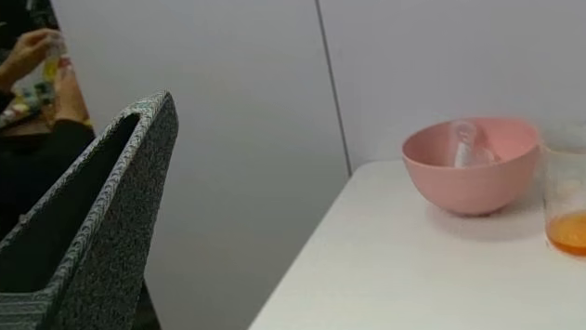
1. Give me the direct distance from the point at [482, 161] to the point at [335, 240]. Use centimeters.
18.6 cm
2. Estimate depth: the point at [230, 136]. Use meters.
0.903 m
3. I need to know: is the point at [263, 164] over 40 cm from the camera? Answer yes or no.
yes
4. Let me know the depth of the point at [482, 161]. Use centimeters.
65.2 cm
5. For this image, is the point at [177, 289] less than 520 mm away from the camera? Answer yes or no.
no
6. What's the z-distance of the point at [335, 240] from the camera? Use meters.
0.635 m
